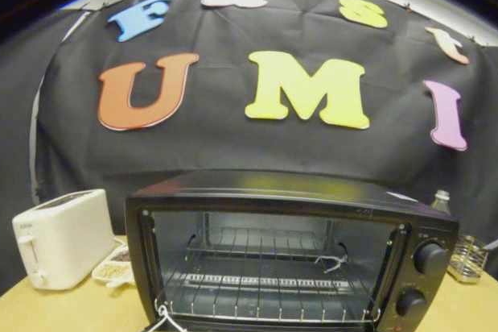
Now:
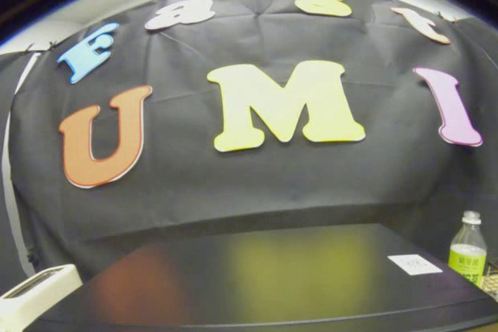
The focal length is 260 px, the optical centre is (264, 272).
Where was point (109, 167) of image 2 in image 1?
[144, 115]
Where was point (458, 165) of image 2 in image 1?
[441, 162]
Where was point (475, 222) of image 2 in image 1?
[444, 197]
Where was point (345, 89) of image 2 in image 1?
[361, 87]
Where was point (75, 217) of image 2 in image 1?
[100, 155]
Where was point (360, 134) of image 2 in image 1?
[365, 124]
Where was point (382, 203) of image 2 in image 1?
[373, 179]
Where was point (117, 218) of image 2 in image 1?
[143, 160]
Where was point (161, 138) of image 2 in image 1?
[198, 98]
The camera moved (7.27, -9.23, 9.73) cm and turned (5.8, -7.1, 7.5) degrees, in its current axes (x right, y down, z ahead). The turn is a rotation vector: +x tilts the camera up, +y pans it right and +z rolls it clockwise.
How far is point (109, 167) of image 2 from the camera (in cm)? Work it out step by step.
In image 1: (144, 115)
Lens distortion: too large to triangulate
Depth ≈ 50.4 cm
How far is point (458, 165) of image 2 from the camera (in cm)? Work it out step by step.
In image 1: (441, 162)
Lens distortion: too large to triangulate
Depth ≈ 46.6 cm
